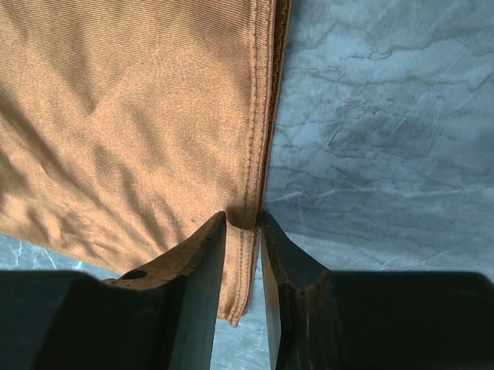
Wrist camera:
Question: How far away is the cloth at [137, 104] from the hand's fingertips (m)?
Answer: 0.071 m.

